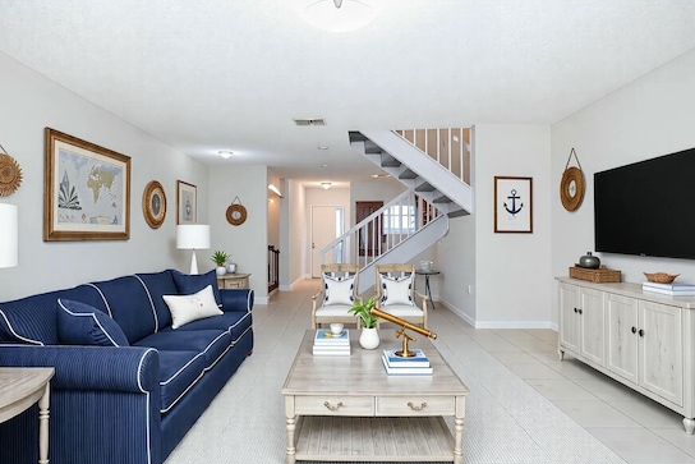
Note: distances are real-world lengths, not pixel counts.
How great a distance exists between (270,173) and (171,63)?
5.14m

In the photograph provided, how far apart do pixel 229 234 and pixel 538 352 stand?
543cm

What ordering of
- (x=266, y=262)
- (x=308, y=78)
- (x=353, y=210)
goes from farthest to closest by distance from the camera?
(x=353, y=210)
(x=266, y=262)
(x=308, y=78)

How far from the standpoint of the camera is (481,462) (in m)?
2.32

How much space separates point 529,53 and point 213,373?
326 cm

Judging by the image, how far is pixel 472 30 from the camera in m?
2.87

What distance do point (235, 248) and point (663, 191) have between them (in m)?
6.31

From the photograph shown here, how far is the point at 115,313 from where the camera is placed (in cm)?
332

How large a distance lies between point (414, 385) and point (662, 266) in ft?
8.36

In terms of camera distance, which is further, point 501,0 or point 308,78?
point 308,78

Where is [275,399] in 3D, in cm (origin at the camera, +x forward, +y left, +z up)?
(324, 53, -124)

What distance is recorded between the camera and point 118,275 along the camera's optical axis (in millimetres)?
4668

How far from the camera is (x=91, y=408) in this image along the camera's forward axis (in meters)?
2.14

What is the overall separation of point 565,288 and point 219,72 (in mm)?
3633

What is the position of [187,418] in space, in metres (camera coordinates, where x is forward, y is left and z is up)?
(2.62, 0.96, -1.12)

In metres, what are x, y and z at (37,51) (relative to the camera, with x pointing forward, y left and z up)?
(3.09, 2.16, 1.25)

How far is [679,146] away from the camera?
333cm

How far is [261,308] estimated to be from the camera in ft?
24.4

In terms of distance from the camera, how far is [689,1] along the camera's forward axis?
2.56 meters

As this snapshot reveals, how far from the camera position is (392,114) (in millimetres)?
4836

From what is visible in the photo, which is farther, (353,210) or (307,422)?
(353,210)

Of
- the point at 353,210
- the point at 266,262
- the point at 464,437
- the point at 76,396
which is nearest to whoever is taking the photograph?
the point at 76,396

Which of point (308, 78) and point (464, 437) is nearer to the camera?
point (464, 437)
